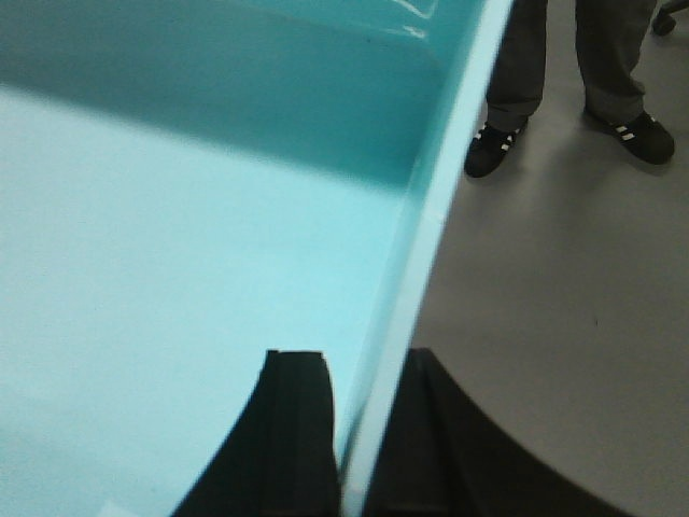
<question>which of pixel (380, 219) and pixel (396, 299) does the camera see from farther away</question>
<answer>Pixel (380, 219) is deeper.</answer>
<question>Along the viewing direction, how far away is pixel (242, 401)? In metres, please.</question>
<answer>It's roughly 0.214 m from the lens.</answer>
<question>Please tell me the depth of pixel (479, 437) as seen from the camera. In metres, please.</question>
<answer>Depth: 0.080 m.</answer>
